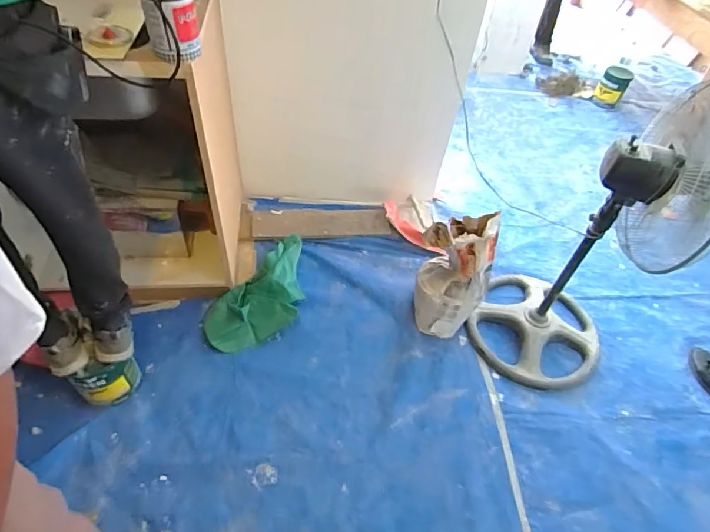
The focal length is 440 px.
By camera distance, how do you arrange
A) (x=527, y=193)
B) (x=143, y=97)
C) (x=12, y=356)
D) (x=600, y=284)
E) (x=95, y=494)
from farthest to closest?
(x=527, y=193) > (x=600, y=284) > (x=95, y=494) > (x=143, y=97) > (x=12, y=356)

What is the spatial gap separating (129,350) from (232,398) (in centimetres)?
34.1

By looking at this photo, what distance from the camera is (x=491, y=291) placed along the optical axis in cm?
173.6

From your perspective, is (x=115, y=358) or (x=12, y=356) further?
(x=115, y=358)

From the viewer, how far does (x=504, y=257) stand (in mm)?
1888

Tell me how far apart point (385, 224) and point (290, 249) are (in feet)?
1.54

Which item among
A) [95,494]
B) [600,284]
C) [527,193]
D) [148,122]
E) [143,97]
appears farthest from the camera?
[527,193]

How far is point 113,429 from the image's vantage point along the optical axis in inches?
50.95

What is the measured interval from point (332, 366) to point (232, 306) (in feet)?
1.31

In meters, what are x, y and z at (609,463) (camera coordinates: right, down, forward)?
(0.761, 0.591, 1.328)

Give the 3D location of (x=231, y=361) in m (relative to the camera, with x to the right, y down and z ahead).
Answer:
(-0.409, 0.314, 1.466)

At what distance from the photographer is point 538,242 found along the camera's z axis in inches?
77.23

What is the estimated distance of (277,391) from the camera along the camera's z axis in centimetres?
142.0

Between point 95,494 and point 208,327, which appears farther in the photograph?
point 208,327

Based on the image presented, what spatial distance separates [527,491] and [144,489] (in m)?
1.06

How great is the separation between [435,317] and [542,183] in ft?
3.86

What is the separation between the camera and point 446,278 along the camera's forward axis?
1.50 metres

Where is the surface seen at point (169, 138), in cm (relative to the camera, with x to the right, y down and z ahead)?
(-63.3, -43.6, 151.3)

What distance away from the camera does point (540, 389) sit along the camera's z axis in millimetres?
1464

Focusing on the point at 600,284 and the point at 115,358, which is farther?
the point at 600,284

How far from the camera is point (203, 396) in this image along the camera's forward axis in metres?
1.39

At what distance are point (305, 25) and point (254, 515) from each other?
166.5 centimetres

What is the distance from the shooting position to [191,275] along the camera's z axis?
61.27 inches
